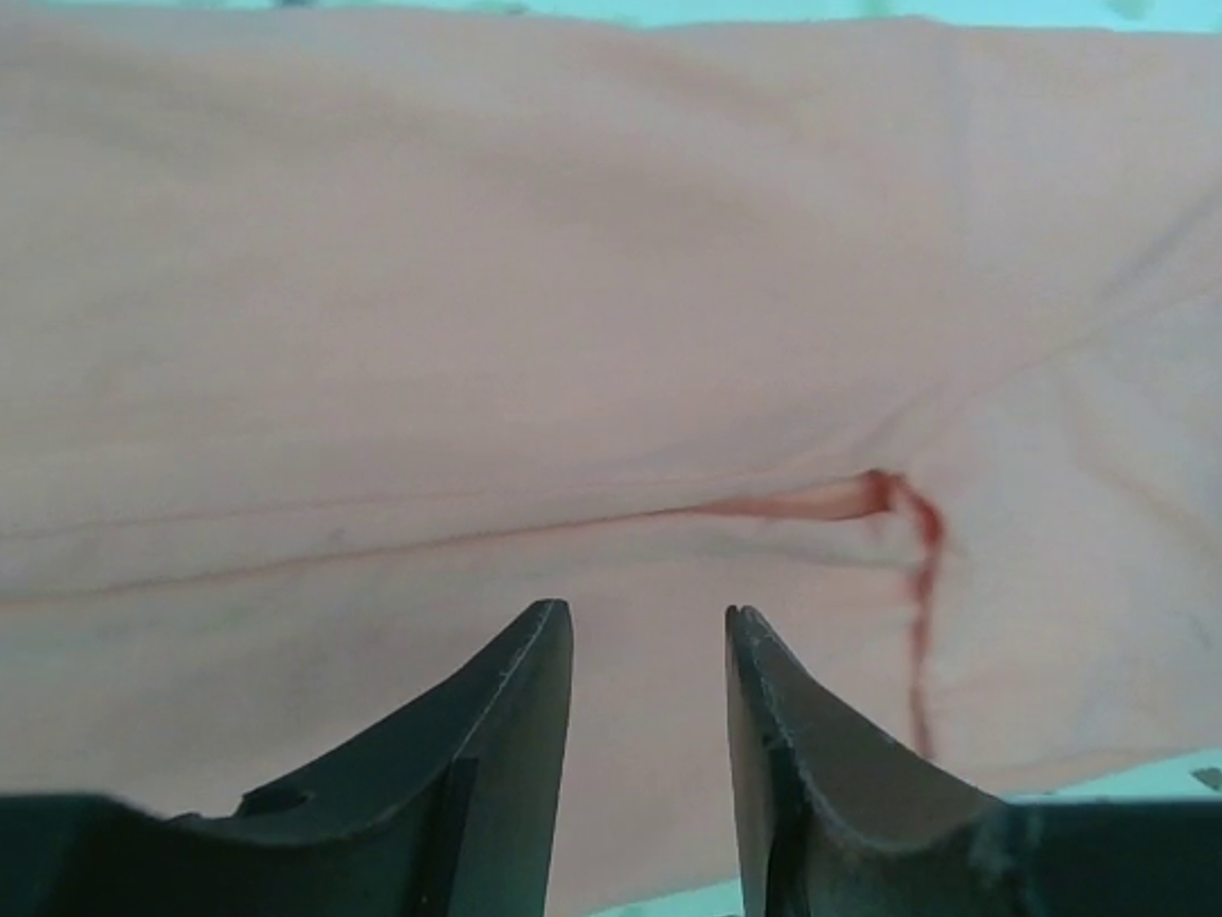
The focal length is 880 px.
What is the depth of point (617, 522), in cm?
22.0
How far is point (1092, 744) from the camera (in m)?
0.283
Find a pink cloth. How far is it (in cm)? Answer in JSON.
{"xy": [380, 328], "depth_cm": 19.9}
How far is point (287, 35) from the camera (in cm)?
18.9
